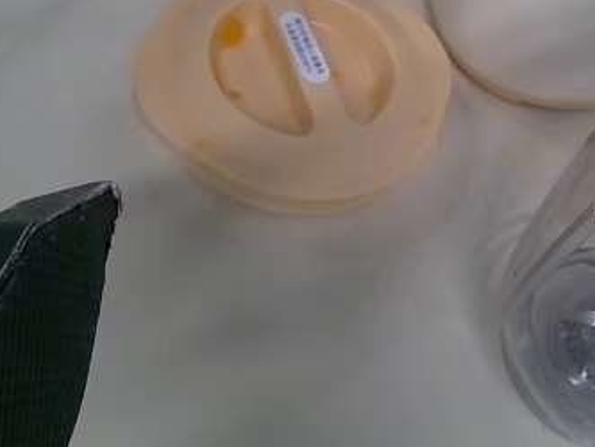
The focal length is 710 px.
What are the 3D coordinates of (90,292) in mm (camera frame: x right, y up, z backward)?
(-27, -9, -93)

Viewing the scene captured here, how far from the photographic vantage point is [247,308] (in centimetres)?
26.7

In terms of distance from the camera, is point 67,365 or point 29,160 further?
point 29,160

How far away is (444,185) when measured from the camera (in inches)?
12.25

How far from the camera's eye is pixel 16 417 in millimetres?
71

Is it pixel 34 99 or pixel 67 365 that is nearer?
pixel 67 365

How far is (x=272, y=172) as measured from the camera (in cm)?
27.8

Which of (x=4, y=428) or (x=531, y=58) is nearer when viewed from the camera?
(x=4, y=428)

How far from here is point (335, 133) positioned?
11.29 inches

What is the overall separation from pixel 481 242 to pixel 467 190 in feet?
0.083

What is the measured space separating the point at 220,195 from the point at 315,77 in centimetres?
6.3

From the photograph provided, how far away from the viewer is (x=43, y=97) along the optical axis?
0.954 feet

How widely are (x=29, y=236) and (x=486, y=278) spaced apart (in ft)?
0.801

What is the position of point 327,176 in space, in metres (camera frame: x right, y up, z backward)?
(0.013, 0.019, -0.282)

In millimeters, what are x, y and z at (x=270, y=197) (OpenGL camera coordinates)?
(-10, 11, -279)

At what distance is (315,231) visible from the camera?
0.944 ft

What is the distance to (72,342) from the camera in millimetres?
85

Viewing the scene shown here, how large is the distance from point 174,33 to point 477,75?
148 mm

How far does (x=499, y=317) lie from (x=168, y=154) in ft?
0.490

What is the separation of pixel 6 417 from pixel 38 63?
10.17 inches

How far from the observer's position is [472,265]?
0.296 m
